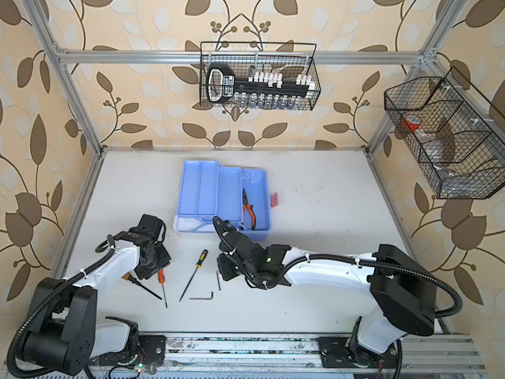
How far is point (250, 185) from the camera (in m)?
1.101
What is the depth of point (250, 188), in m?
1.094
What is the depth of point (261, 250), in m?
0.662
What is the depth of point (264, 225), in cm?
99.5
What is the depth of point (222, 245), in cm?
67.1
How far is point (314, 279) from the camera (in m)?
0.548
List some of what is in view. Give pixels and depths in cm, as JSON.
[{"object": "orange handled pliers", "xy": [246, 206], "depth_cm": 103.2}, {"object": "flat lying hex key", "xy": [211, 298], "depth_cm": 84.2}]
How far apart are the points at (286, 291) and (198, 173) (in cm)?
47.1
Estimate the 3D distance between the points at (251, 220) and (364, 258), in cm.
52.9
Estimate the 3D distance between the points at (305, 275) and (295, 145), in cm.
79.6
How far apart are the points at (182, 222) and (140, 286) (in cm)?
24.6
